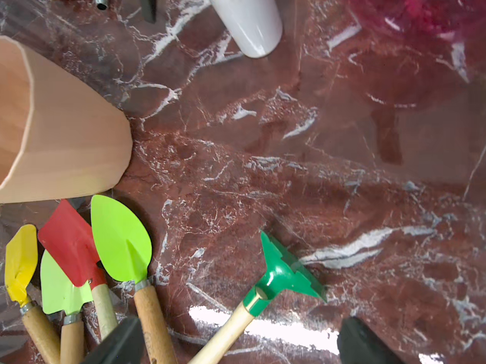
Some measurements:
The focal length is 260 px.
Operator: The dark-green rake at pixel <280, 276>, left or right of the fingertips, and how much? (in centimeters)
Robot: 3.3 centimeters to the right
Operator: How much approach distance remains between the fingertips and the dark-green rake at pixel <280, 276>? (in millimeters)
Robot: 101 millimeters
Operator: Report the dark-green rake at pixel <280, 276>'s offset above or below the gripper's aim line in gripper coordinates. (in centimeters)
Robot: 7.6 centimeters down
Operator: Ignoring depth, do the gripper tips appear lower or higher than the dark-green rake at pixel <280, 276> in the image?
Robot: lower
